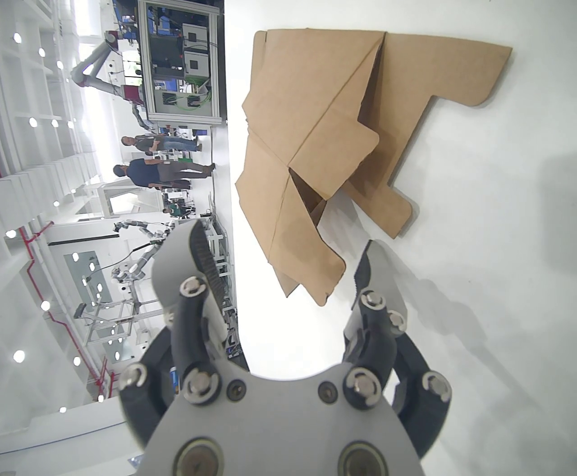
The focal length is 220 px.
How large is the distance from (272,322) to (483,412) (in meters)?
0.265

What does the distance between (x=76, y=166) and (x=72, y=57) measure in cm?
247.1

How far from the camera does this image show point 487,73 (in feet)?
0.215

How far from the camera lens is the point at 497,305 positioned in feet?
0.247

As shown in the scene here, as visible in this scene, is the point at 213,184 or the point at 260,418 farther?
the point at 213,184

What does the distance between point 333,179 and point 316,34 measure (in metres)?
0.114

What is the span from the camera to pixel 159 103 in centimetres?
235.5

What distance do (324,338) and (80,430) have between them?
587.1 centimetres

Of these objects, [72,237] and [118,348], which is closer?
[72,237]

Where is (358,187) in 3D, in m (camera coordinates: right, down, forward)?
(0.044, -0.031, 0.124)

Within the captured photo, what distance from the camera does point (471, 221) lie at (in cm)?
8.1

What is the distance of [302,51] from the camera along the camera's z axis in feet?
0.473

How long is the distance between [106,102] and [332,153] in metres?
7.235

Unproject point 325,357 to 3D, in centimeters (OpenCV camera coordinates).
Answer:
(4.0, 10.7, 19.5)

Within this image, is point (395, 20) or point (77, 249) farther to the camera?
point (77, 249)

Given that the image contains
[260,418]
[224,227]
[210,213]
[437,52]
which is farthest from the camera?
[210,213]

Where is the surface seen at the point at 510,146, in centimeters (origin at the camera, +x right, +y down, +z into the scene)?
(7.7, -3.2, 6.6)

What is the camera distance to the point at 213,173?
381.9 centimetres

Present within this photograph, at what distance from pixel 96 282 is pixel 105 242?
3.431 feet

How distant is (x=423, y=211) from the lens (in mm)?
98

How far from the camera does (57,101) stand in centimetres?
447.0

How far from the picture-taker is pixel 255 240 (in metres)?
0.343

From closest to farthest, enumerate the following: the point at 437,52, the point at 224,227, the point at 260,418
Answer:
1. the point at 260,418
2. the point at 437,52
3. the point at 224,227
